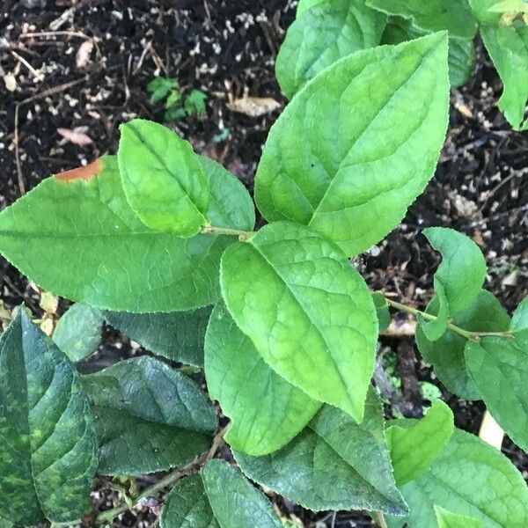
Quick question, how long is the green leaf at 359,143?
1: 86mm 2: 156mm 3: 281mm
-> 1
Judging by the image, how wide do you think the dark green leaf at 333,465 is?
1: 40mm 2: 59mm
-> 1
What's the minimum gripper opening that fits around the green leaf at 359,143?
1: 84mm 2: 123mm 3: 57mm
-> 3
